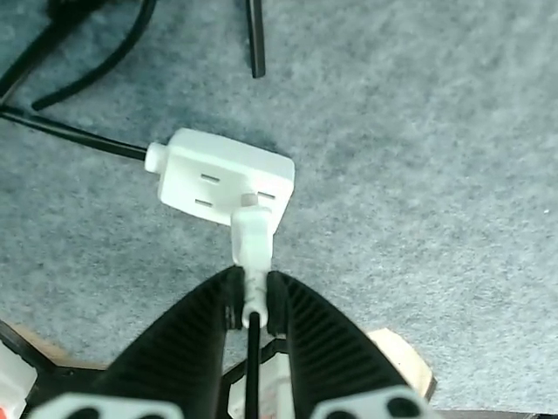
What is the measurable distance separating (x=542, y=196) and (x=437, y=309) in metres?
0.081

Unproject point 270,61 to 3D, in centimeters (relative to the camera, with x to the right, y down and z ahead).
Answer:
(-0.7, -5.2, 13.9)

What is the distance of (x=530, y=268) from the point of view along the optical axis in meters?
0.203

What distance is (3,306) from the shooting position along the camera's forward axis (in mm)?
208

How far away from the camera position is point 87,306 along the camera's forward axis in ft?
0.688

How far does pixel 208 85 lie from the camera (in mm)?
144

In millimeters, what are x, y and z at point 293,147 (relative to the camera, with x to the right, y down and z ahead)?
(2, -25, 159)

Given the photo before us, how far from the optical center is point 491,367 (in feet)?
0.833

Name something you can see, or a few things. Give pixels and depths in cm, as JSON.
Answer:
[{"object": "small white two-prong plug", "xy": [251, 234], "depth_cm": 13.3}, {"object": "white rectangular outlet block", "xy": [224, 181], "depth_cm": 14.7}, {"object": "grey carpet", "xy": [418, 131], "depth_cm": 15.6}]

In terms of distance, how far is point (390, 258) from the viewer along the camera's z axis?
197mm

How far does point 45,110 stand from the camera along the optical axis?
0.148 m

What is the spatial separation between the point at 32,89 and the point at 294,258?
0.128 m

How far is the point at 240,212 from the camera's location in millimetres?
135

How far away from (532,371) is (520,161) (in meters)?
0.169

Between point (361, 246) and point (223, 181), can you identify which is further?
point (361, 246)

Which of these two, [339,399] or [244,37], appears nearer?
[339,399]

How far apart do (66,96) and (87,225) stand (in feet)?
0.200

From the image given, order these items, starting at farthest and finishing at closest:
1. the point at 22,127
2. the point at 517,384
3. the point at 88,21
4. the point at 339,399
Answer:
the point at 517,384
the point at 22,127
the point at 88,21
the point at 339,399
